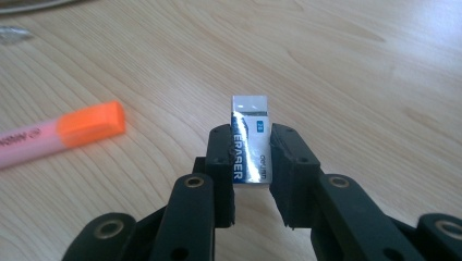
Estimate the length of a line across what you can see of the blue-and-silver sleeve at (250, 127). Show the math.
Physical span ~ 3.4 cm
Opposite edges: (250, 95), (252, 183)
Apparent span = sqrt((252 - 250)**2 + (183 - 95)**2) = 88 px
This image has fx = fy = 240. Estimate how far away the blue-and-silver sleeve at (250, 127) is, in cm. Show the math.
Depth = focal length * physical span / apparent span = 240 * 3.4 / 88 = 9.3 cm
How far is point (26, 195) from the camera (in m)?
0.155
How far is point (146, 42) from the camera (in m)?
0.211
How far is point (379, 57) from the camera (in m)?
0.178
